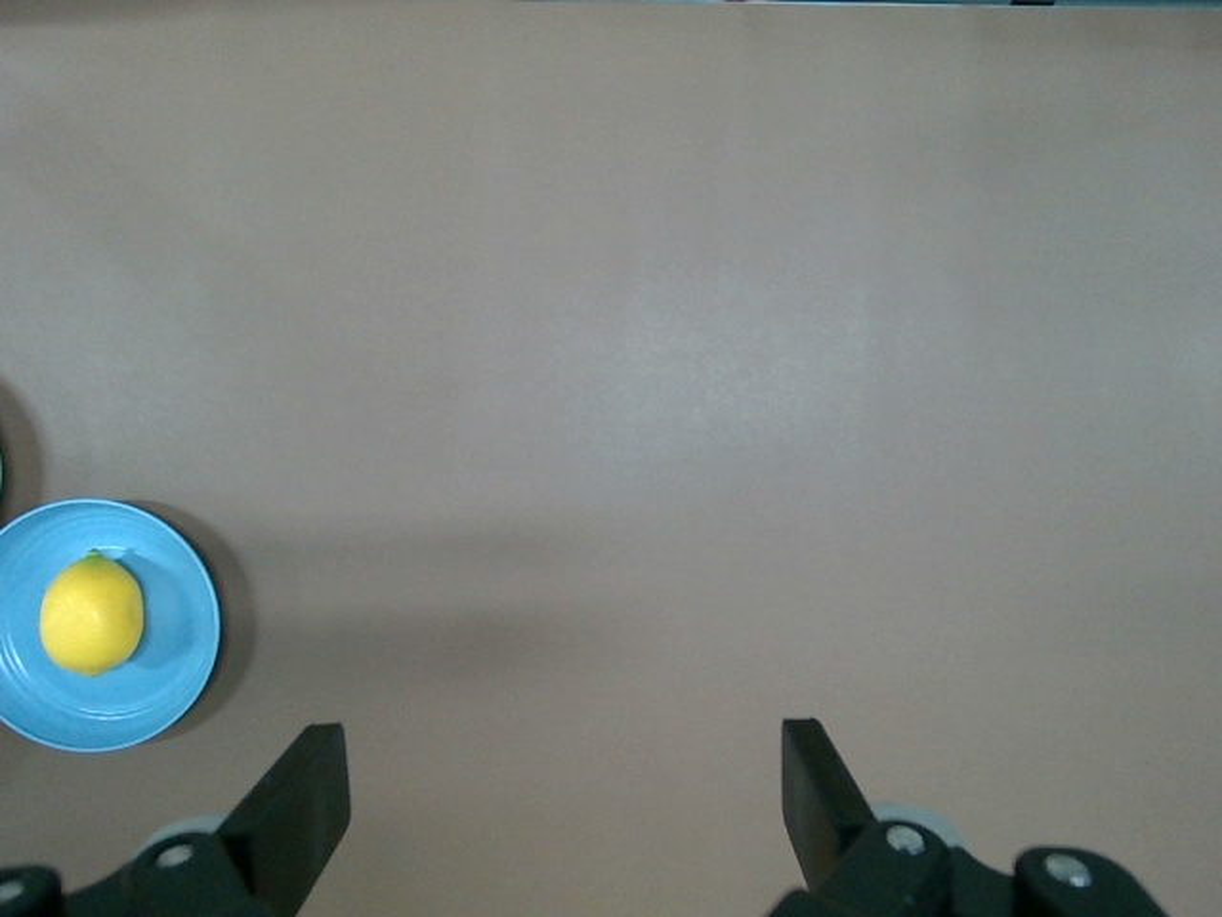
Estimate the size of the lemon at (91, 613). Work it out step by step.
Real span ≈ 9.1 cm
Edge pixels: (91, 553), (91, 675)
Apparent span = 675 - 553 = 122 px
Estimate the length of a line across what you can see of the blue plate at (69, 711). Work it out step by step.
Real span ≈ 19.5 cm
Edge pixels: (109, 501), (109, 749)
Apparent span = 749 - 501 = 248 px
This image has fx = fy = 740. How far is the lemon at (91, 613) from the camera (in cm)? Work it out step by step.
Depth = focal length · real span / apparent span = 740 · 9.1 / 122 = 55.2 cm
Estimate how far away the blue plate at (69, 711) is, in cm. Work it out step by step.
Depth = focal length · real span / apparent span = 740 · 19.5 / 248 = 58.2 cm
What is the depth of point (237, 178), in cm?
58.6
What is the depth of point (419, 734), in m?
0.605
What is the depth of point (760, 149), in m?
0.596
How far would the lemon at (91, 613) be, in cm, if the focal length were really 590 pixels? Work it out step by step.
Depth = focal length · real span / apparent span = 590 · 9.1 / 122 = 44.0 cm
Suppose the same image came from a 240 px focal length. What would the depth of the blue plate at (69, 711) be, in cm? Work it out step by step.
Depth = focal length · real span / apparent span = 240 · 19.5 / 248 = 18.9 cm
